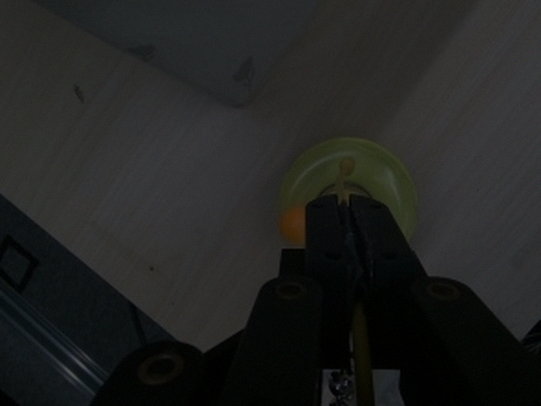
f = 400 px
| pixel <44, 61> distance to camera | 13.4 inches |
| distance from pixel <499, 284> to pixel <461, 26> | 7.1 inches |
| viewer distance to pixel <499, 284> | 10.4 inches |
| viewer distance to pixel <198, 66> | 8.5 inches |
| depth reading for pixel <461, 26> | 10.3 inches |
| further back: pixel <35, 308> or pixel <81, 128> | Pixel <35, 308> |
